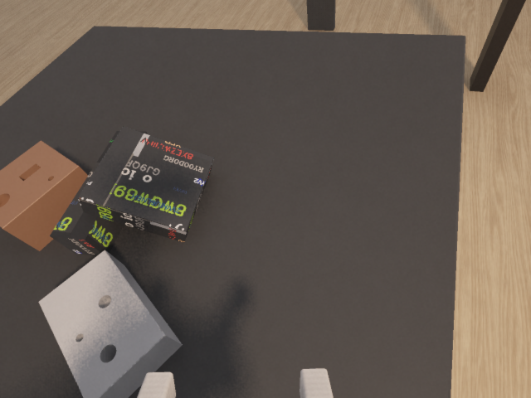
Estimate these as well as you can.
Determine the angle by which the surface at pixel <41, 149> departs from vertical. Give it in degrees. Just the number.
90

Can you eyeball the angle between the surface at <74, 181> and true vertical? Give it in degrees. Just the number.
0

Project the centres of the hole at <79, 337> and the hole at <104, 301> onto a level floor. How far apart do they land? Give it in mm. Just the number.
24

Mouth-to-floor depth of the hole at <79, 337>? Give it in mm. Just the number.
4

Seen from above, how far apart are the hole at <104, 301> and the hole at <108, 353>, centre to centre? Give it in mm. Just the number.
34

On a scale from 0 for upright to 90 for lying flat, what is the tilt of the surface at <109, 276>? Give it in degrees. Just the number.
90

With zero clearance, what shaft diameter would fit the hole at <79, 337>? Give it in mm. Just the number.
5

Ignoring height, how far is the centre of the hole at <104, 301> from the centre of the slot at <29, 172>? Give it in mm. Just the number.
155

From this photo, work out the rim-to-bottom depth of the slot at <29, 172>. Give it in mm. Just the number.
6

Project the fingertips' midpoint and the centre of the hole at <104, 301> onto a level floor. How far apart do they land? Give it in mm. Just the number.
120

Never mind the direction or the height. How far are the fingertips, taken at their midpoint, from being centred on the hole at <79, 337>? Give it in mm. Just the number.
122

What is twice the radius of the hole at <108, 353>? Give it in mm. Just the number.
10

